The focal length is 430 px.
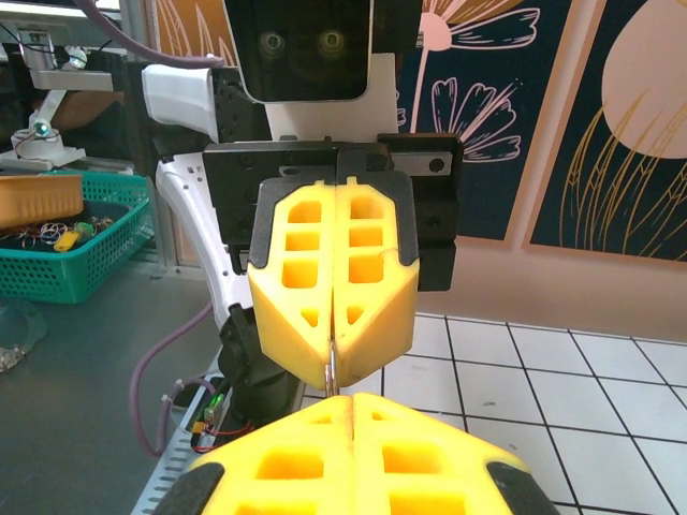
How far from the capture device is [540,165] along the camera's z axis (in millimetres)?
644

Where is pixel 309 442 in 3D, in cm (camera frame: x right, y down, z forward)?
(-0.6, 3.0, 7.0)

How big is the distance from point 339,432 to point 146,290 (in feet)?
2.312

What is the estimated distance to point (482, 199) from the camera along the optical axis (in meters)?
0.677

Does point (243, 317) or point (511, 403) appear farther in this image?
point (511, 403)

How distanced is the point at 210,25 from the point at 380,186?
1.911ft

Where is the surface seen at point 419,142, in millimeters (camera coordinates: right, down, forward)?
(31, -49, 172)

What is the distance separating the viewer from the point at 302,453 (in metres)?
0.071

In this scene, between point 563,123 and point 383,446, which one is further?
point 563,123

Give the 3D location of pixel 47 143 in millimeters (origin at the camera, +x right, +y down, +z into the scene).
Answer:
(-811, -326, 1152)

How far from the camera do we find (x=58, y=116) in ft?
4.045

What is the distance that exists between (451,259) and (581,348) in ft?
1.894

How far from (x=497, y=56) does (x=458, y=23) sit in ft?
0.230

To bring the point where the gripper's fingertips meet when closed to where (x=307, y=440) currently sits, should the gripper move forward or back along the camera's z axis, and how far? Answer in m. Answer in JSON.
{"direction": "back", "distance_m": 0.022}

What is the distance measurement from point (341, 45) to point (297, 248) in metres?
0.065

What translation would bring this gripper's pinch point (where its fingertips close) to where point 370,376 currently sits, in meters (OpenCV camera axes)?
(0.035, 0.117, 0.471)

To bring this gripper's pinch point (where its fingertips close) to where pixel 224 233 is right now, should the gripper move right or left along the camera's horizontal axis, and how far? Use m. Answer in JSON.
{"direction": "left", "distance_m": 0.052}

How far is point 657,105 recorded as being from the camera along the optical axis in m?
0.590

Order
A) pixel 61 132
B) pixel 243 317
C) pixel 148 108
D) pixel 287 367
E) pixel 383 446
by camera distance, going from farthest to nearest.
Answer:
1. pixel 61 132
2. pixel 148 108
3. pixel 243 317
4. pixel 287 367
5. pixel 383 446

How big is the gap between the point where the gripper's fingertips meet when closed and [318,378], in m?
0.023

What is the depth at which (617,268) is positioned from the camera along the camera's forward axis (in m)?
0.706

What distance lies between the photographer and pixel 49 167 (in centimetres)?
112.3

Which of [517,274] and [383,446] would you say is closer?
[383,446]

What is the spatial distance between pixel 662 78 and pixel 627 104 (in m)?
0.049

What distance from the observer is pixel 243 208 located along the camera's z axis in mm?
172

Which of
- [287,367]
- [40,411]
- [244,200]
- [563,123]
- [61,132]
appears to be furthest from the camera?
[61,132]

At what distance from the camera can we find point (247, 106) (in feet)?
0.874
